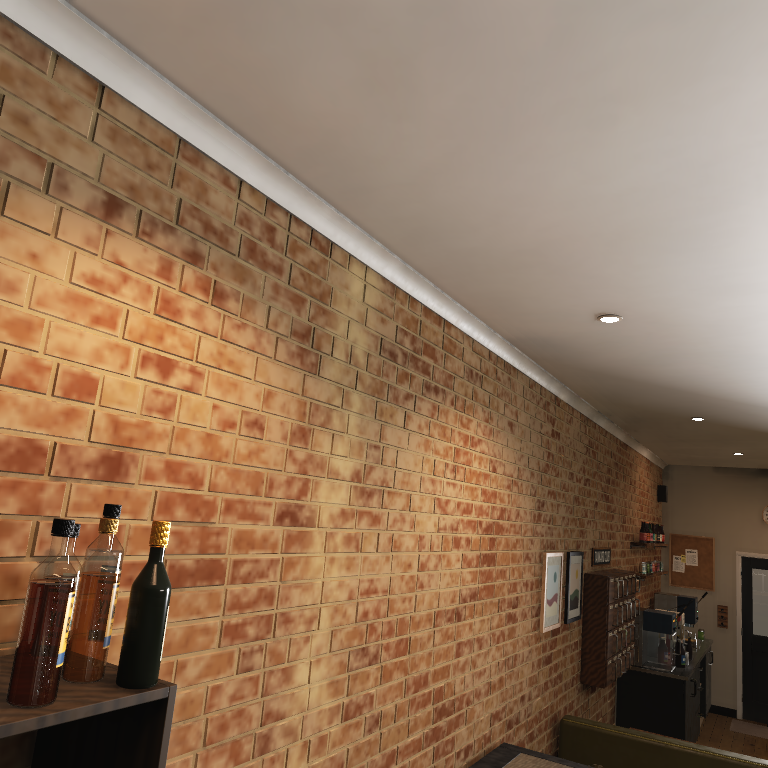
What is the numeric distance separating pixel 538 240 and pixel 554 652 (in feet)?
11.130

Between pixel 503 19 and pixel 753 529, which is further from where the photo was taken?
pixel 753 529

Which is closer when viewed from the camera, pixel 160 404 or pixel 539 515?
pixel 160 404

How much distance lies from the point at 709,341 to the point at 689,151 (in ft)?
6.166

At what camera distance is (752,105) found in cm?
151.4

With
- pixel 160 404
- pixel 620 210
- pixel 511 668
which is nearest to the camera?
pixel 160 404

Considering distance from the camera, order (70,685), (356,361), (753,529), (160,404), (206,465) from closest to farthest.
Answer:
(70,685) → (160,404) → (206,465) → (356,361) → (753,529)

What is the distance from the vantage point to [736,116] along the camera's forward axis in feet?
5.114

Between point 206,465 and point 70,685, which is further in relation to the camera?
point 206,465

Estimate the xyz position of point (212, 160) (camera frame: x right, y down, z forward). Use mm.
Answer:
(-487, -634, 1852)

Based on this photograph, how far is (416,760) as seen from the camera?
111.95 inches

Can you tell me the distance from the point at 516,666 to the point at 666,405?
2.370m

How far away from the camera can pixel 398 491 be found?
9.017ft

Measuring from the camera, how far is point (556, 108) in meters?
1.594

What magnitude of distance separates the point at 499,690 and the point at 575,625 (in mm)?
1641

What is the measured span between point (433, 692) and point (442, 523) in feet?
2.503

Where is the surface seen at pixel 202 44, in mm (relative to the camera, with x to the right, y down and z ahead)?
(-414, -774, 1488)

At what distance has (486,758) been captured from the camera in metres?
3.355

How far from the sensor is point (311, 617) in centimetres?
221.2

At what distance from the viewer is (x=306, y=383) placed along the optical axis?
2208 mm

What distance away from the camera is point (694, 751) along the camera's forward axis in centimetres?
414.8

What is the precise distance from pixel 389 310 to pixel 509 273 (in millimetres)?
516

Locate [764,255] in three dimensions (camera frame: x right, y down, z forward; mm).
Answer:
(1335, -451, 2290)
